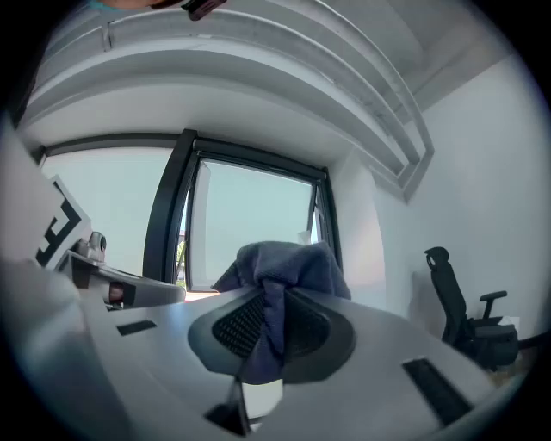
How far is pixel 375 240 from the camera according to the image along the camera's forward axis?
527 mm

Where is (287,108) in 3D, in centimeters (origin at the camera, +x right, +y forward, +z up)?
(5.0, 49.8, 52.0)

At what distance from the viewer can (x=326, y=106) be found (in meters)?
0.567

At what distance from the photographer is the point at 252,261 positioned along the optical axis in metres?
0.115

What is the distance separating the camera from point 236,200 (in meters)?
0.753

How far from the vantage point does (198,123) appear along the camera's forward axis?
51.8 cm

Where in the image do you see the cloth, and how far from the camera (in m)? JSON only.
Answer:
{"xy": [284, 268], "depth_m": 0.097}

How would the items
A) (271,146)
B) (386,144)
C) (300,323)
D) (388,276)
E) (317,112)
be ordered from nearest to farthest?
(300,323)
(388,276)
(317,112)
(271,146)
(386,144)

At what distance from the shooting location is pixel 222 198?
0.719 m

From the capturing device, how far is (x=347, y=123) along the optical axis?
25.73 inches

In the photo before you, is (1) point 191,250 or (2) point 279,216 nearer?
(1) point 191,250

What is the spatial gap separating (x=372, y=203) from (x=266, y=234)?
631 mm

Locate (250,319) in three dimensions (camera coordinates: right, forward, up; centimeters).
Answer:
(-1.9, 8.0, -7.1)

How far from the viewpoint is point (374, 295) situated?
0.474 metres

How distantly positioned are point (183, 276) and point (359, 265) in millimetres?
956

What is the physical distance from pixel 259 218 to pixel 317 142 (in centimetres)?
58.3

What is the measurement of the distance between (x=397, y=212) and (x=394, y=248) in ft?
1.424

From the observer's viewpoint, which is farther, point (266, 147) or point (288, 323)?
point (266, 147)
